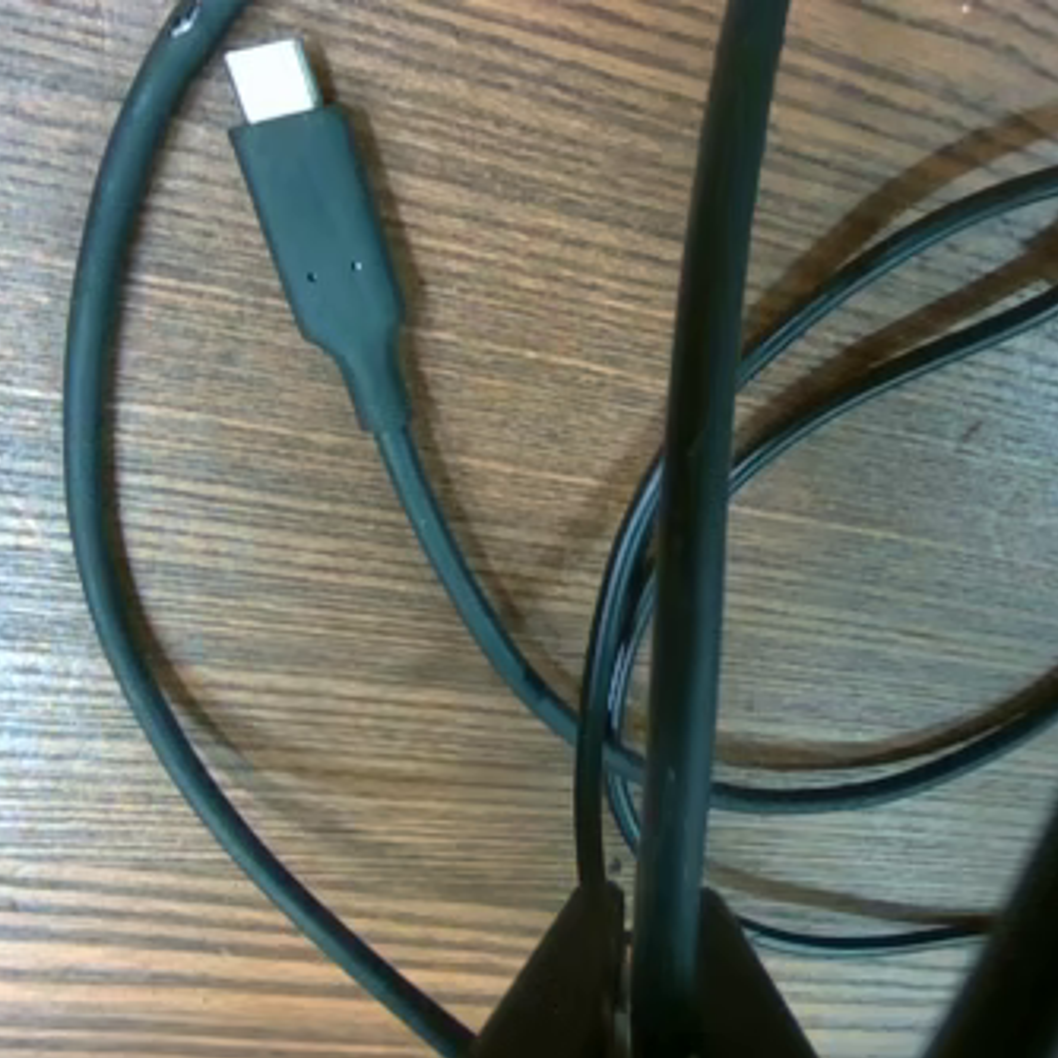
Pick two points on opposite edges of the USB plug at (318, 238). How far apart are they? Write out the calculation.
Real size ≈ 1.2 cm
Opposite edges: (273, 254), (378, 219)
Size in the image = √((378 - 273)² + (254 - 219)²) = 111 px
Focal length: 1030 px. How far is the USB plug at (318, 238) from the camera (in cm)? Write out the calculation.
Depth = focal length × real size / size in the image = 1030 × 1.2 / 111 = 11.1 cm
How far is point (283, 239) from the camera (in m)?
0.110
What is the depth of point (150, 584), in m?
0.128
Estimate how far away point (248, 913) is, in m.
0.154
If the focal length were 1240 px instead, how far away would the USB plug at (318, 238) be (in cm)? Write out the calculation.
Depth = focal length × real size / size in the image = 1240 × 1.2 / 111 = 13.4 cm
